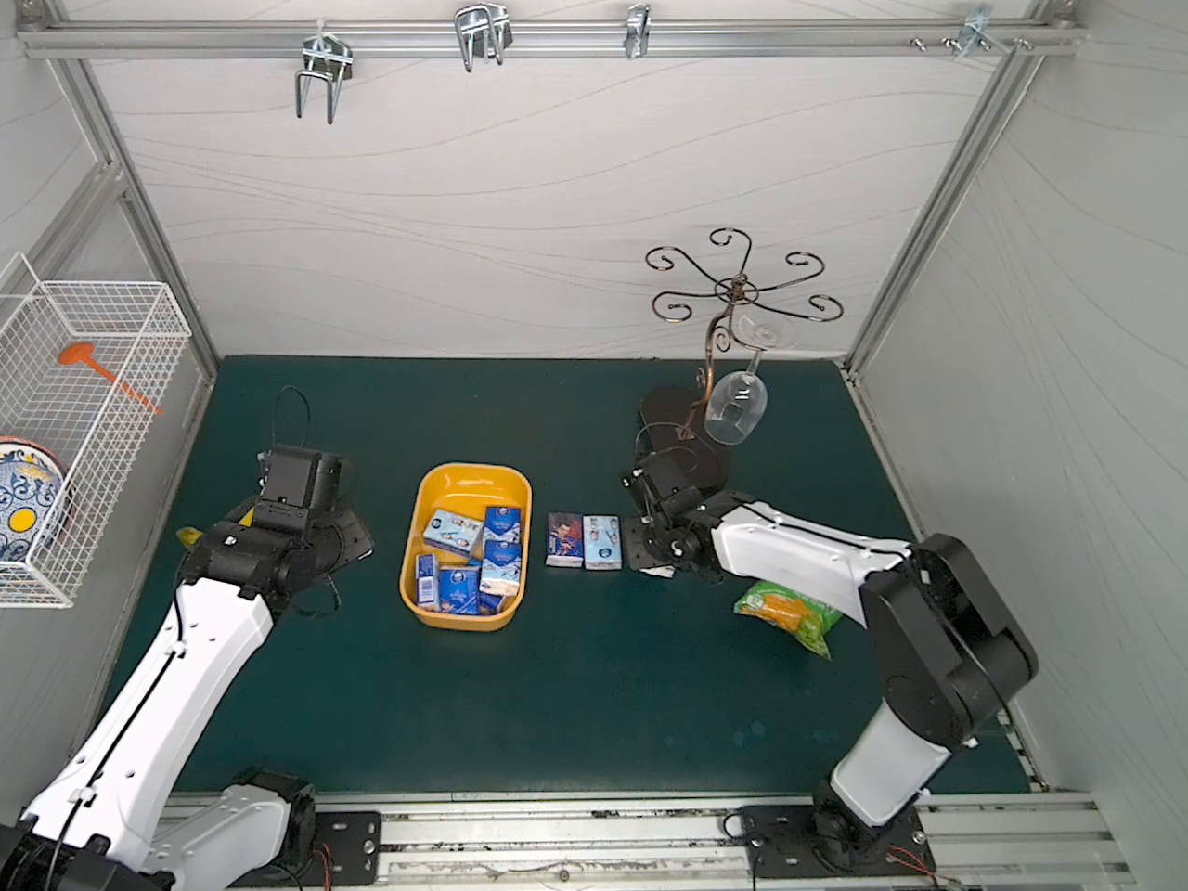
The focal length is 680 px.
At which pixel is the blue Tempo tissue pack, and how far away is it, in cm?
(458, 587), 89.4 cm
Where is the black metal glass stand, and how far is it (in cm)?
(673, 420), 111.5 cm
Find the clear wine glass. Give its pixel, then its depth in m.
(736, 407), 0.907 m
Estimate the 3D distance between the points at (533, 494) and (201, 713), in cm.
57.9
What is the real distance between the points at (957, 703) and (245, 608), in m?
0.51
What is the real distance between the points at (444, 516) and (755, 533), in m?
0.49
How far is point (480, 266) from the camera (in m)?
1.11
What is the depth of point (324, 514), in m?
0.62
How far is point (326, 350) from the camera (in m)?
1.25
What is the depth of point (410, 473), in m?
1.01
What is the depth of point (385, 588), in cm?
88.7
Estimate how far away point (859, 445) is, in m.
1.14
